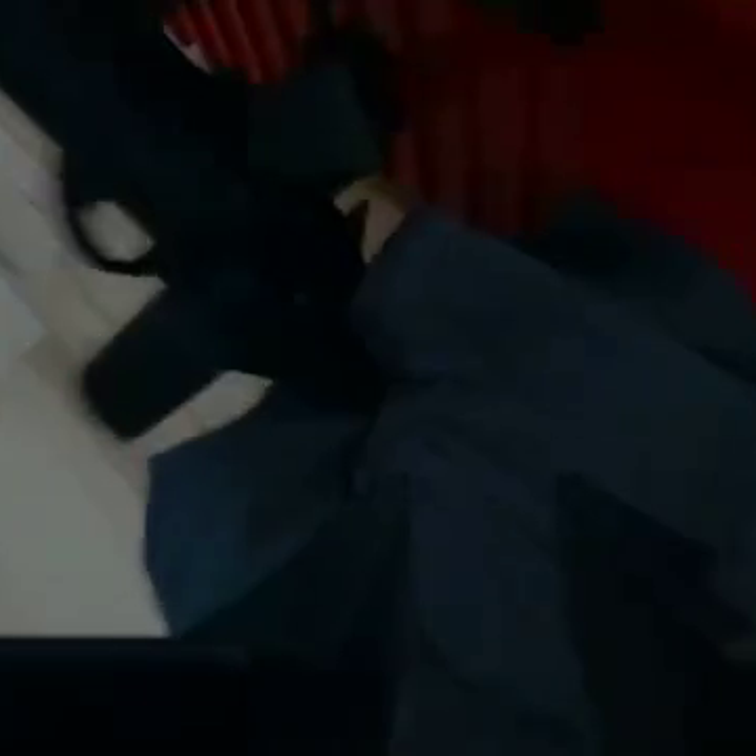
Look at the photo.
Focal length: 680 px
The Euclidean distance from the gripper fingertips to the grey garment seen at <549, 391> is 150 millimetres.
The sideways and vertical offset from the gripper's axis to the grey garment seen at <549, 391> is 38 millimetres to the right and 37 millimetres down.
